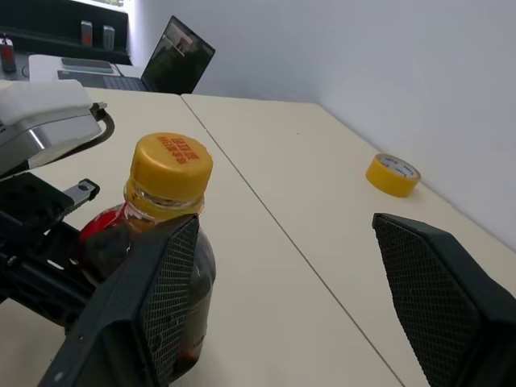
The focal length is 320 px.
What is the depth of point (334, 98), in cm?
76.1
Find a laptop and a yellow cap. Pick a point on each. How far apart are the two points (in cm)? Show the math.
Laptop: at (181, 56), depth ≈ 84.7 cm
Yellow cap: at (171, 168), depth ≈ 11.0 cm
Gap in the image plane ≈ 38.9 cm
Depth gap = 84.7 - 11.0 = 73.7 cm
Distance = √(gap in the image plane² + depth gap²) = √(38.9² + 73.7²) = 83.3 cm
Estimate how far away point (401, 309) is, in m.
0.086
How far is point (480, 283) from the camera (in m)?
0.063
